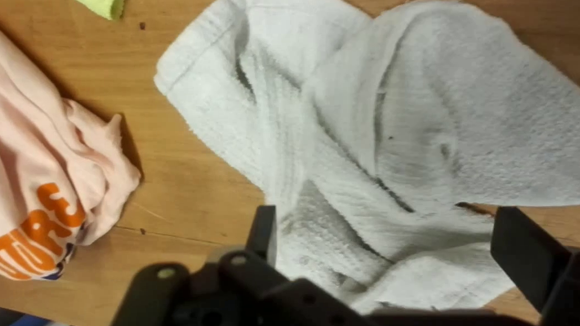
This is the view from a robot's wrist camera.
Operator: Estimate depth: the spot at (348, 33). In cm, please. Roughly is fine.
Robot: around 22 centimetres
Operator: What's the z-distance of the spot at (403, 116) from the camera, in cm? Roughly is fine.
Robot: around 22 centimetres
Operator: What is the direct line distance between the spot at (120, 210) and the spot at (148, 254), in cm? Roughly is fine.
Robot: around 5 centimetres
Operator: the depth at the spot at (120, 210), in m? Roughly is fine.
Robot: around 0.36 metres
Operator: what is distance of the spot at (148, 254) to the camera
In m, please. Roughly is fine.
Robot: around 0.38 metres
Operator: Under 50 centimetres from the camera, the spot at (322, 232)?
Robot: yep
